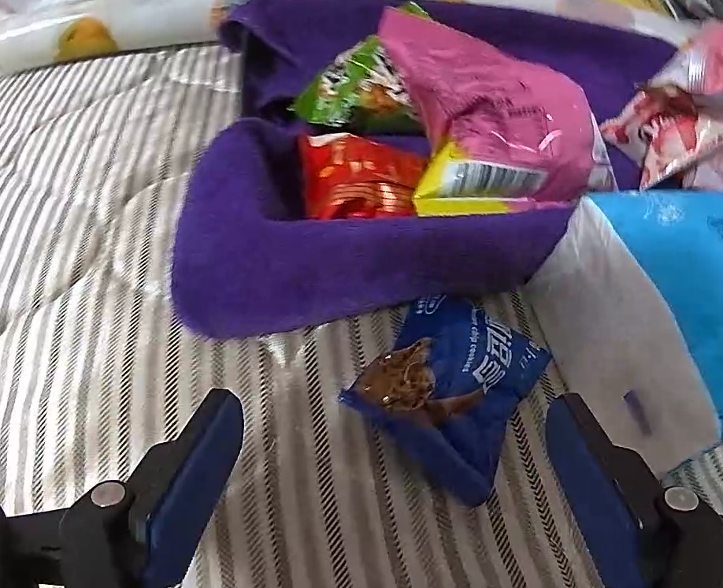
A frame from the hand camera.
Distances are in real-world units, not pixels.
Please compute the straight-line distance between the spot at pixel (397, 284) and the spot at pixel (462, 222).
0.029 m
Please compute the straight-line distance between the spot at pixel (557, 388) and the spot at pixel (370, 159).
0.107 m
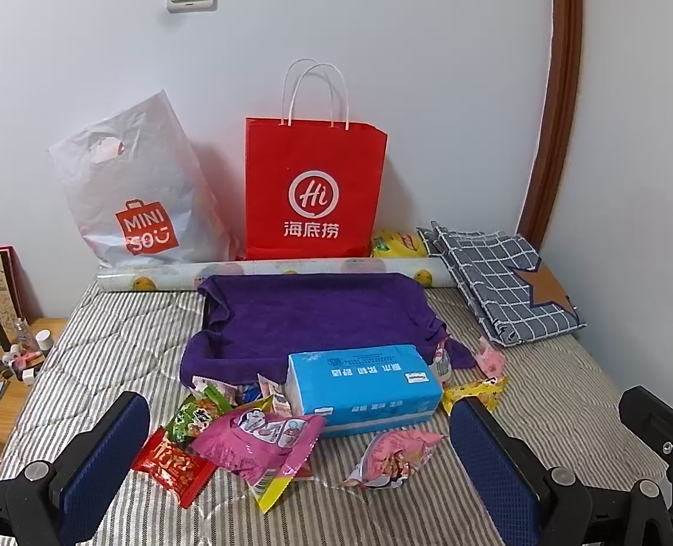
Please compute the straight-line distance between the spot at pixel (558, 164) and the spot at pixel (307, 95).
0.604 m
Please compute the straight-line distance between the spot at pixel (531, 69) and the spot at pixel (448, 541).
0.894 m
